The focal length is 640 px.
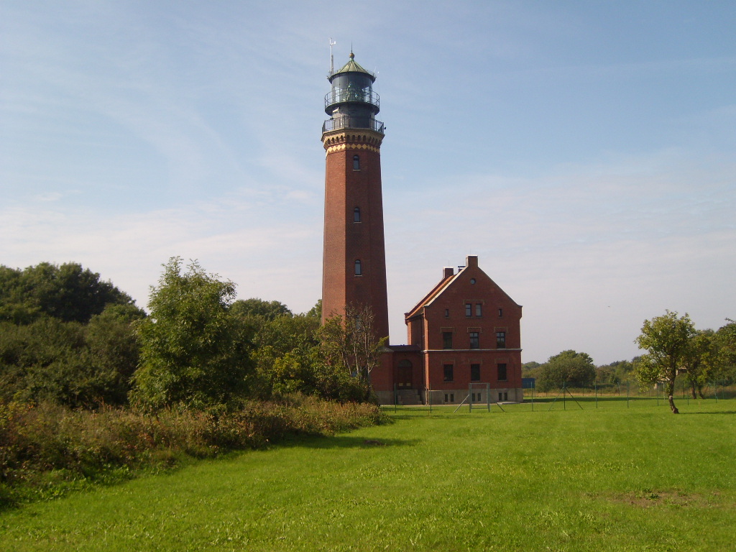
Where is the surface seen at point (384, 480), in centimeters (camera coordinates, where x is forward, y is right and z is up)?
(1256, 32, -404)

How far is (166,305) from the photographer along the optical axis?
18.0m

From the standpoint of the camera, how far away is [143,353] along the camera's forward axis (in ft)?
58.9

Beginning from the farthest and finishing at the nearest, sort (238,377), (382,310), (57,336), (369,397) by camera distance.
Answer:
(382,310) > (369,397) > (57,336) > (238,377)

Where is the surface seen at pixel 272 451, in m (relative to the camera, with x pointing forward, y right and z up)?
(16.52, -2.49, -4.57)

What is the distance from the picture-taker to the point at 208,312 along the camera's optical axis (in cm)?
1791

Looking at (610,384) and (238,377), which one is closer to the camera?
(238,377)

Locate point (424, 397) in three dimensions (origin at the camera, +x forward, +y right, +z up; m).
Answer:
(48.94, 4.35, -9.33)

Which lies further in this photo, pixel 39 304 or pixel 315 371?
pixel 39 304

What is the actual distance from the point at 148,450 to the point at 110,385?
35.6 ft

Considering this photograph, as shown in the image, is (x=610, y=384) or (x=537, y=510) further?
(x=610, y=384)

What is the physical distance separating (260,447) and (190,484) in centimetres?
495

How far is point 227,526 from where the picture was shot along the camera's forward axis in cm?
916

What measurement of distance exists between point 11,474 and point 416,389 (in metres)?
40.8

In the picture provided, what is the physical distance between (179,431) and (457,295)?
36851mm

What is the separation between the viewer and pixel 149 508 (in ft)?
33.7

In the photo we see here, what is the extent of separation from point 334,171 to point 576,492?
3778cm

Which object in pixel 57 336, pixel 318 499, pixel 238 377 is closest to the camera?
pixel 318 499

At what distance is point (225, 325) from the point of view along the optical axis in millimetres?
17875

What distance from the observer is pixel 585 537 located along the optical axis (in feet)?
28.5

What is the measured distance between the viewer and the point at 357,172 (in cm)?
4644

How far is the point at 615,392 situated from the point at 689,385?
6.45 metres

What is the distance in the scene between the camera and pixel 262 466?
14414 mm
